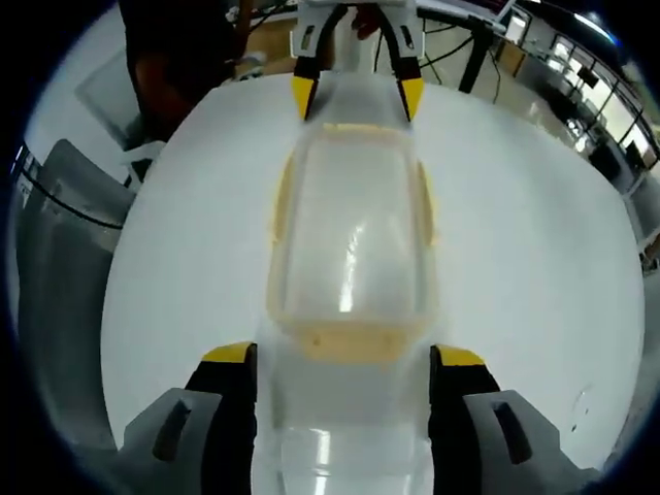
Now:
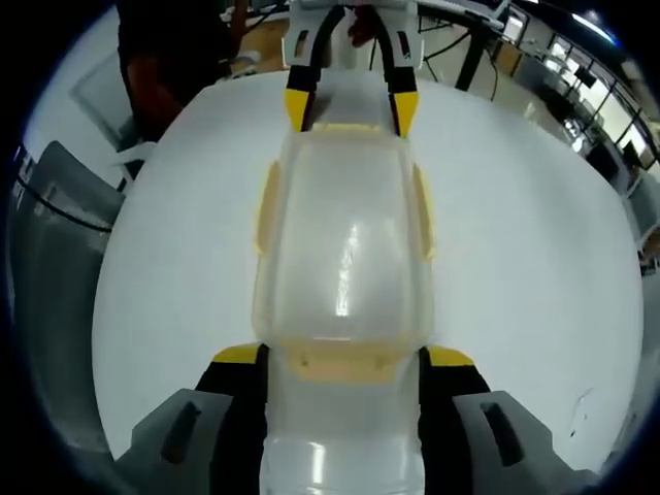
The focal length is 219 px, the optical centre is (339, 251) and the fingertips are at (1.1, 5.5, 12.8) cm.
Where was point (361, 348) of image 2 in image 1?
[369, 328]
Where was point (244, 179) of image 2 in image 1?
[257, 178]
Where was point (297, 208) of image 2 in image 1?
[309, 204]
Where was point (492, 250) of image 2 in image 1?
[492, 246]
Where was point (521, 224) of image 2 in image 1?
[520, 222]
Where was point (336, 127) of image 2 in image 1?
[344, 125]
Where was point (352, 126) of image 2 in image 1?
[359, 124]
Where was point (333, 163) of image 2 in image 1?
[342, 160]
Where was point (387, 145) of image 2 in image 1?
[392, 143]
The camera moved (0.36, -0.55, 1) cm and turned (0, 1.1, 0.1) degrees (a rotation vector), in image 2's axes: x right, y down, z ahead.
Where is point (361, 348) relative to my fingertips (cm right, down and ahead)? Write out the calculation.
Match in image 1: (369, 328)
Lens distortion: too large to triangulate
Depth ~ 11.0 cm
Right of the camera ~ 1.2 cm
Down from the camera ~ 5.3 cm
From the fingertips = (right, down, depth) - fingertips = (1.2, 5.3, 11.0) - (1.1, 5.5, 12.8) = (0.1, -0.2, -1.8) cm
Between the fingers? yes
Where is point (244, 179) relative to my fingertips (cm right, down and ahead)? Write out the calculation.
Match in image 1: (257, 178)
Lens distortion: too large to triangulate
Depth ~ 16.4 cm
Right of the camera ~ -7.9 cm
Down from the camera ~ -6.0 cm
From the fingertips = (right, down, depth) - fingertips = (-7.9, -6.0, 16.4) - (1.1, 5.5, 12.8) = (-9.0, -11.5, 3.6) cm
Between the fingers? no
